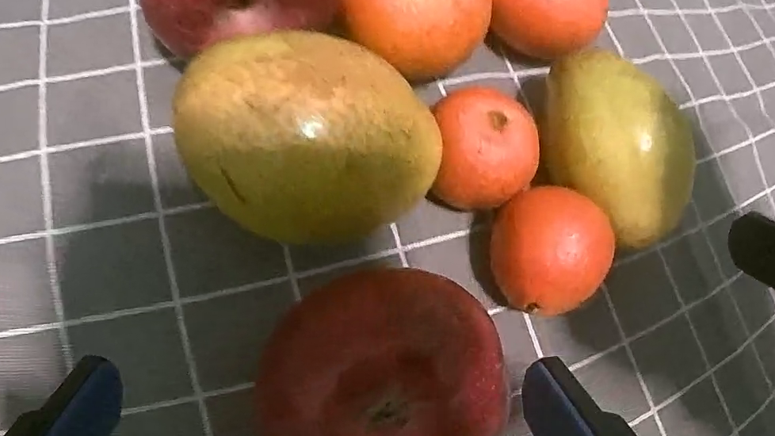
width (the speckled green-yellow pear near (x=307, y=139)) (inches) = 3.0
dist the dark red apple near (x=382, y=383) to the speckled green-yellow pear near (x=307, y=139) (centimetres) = 5.9
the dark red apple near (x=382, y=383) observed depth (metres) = 0.103
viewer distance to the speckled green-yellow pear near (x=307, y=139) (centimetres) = 11.4
